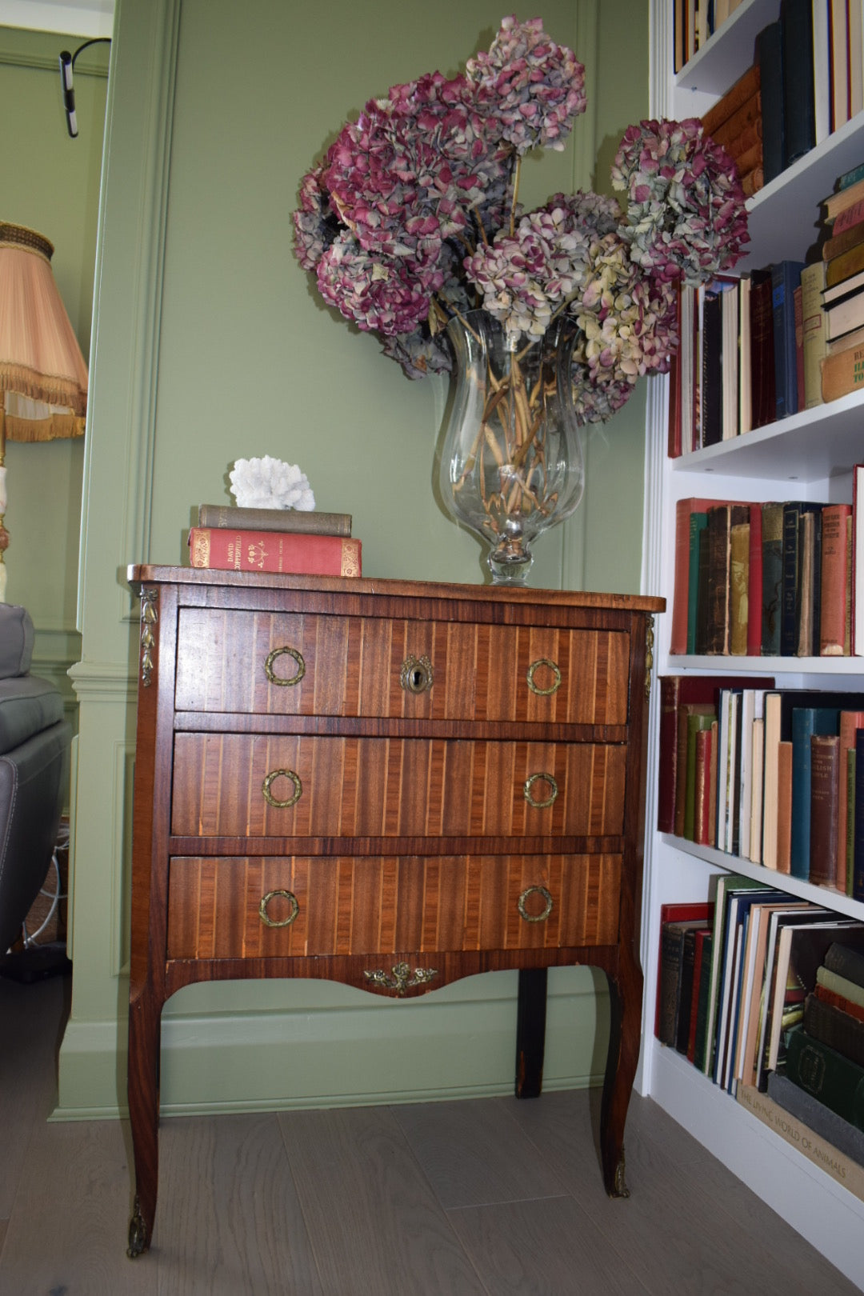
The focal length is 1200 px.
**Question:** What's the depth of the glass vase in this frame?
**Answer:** 151 centimeters.

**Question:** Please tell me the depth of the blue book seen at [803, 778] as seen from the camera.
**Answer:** 148 centimeters.

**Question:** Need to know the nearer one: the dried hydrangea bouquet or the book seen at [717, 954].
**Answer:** The dried hydrangea bouquet.

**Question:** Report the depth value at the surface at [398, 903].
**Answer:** 137 centimeters.

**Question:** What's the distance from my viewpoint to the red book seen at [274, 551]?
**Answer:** 140 centimeters.

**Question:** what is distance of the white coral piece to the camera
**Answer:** 153 centimeters.

